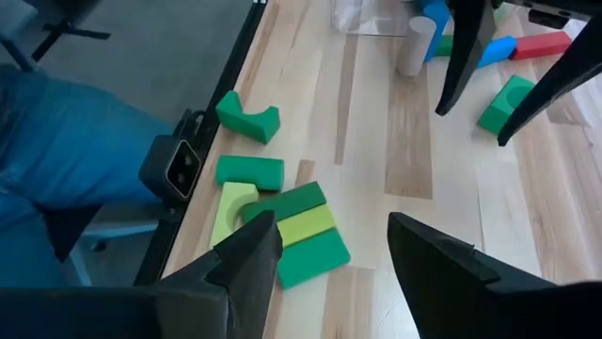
Q: To separate the green block @ (514, 90) from the gripper, is it good advice to move the green block @ (514, 90) toward the camera image's left?
A: no
Q: If this image were displayed mirrored, would the green block @ (514, 90) show up on the right or left half?
A: left
Q: Would the red block @ (548, 43) be cut away before the middle if you cropped the photo bit by bit from its right side?
A: yes
Q: Is the red block @ (548, 43) closer to the image's right edge than to its left edge?
A: yes
